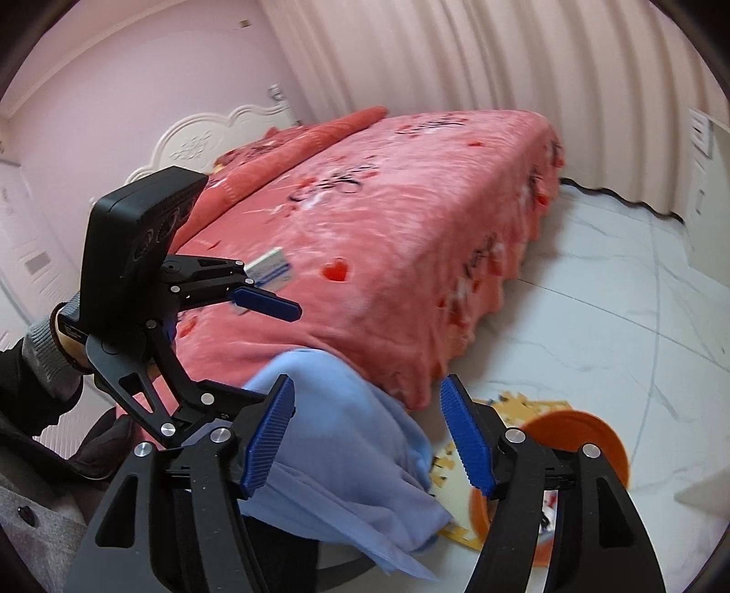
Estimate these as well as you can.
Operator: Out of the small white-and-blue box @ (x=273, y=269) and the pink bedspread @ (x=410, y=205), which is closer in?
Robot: the small white-and-blue box
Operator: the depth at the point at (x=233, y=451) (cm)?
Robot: around 7.4 cm
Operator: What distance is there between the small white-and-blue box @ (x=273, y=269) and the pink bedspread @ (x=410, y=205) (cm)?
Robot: around 27.3 cm
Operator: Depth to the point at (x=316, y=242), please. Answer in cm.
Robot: around 49.7 cm
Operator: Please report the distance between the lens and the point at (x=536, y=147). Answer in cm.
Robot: around 73.5 cm
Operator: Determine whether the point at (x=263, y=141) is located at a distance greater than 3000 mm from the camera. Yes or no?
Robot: no
